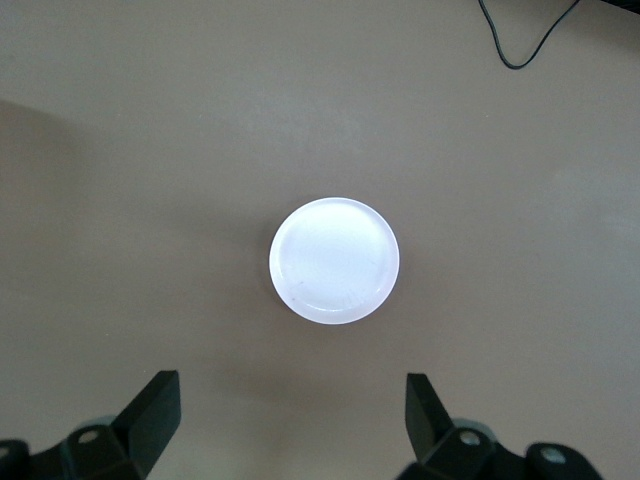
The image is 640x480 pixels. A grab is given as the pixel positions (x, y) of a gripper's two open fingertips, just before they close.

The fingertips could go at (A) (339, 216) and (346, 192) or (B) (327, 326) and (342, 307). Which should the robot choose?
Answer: A

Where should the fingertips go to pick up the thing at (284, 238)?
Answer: [[332, 192], [332, 215]]

